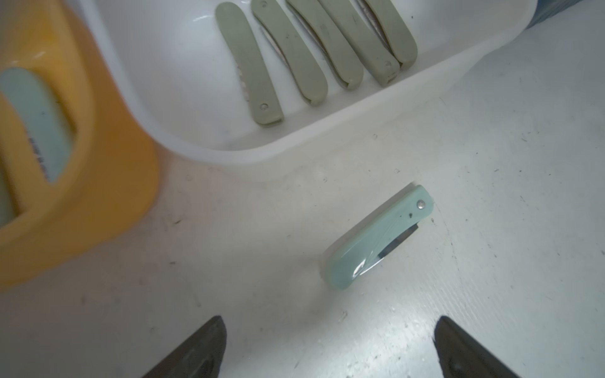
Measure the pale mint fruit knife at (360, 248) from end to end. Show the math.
Real span ≈ 10.0 cm
Endpoints: (323, 279), (428, 194)
Apparent span = √((428 − 323)² + (279 − 194)²) = 135 px
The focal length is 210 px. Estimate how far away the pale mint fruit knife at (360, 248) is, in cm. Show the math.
Distance from the camera = focal length × real span / apparent span = 210 × 10.0 / 135 = 15.6 cm
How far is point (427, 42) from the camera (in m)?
0.20
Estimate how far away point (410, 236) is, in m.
0.16
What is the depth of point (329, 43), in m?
0.18
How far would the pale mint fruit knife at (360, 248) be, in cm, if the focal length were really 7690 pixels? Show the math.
Distance from the camera = focal length × real span / apparent span = 7690 × 10.0 / 135 = 569.6 cm
